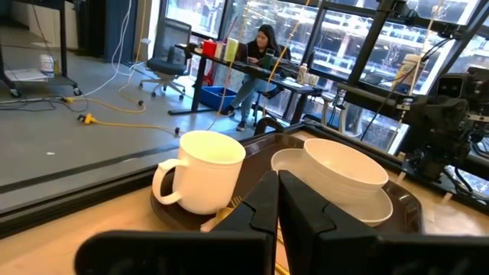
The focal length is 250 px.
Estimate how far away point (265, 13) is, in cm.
361.0
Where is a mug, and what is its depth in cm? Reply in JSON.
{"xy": [208, 163], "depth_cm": 28.9}
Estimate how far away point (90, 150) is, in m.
1.838
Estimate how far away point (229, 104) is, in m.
3.308
